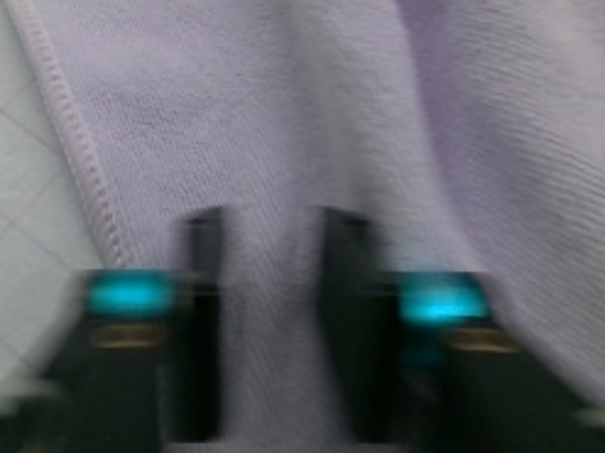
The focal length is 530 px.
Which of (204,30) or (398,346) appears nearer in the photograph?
(398,346)

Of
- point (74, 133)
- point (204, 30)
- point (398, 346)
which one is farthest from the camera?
point (204, 30)

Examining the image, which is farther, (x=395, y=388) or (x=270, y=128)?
(x=270, y=128)

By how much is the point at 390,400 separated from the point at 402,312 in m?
0.014

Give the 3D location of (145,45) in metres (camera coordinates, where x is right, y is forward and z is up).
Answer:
(-0.038, 0.124, 0.044)

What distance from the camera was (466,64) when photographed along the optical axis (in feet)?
0.445

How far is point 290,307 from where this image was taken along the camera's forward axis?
0.098 metres

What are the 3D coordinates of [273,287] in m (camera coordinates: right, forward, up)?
(-0.006, 0.099, -0.011)

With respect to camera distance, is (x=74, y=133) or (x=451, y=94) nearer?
(x=74, y=133)

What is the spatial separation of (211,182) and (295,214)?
0.018 metres

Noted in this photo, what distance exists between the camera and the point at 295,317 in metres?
0.098

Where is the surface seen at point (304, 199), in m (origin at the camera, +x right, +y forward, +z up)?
(0.000, 0.112, 0.006)

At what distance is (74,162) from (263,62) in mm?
52

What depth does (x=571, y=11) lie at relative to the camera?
0.149m

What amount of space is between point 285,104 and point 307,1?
2.7 cm

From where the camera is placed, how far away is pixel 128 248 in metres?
0.093

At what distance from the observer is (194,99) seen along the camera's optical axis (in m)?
0.119

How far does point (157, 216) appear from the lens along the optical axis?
3.90 inches

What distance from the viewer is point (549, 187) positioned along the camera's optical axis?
11.6 cm

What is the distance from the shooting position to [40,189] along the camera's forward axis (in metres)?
0.114

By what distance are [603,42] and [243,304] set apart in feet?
0.382

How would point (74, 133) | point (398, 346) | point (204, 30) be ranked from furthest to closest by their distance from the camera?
point (204, 30)
point (74, 133)
point (398, 346)
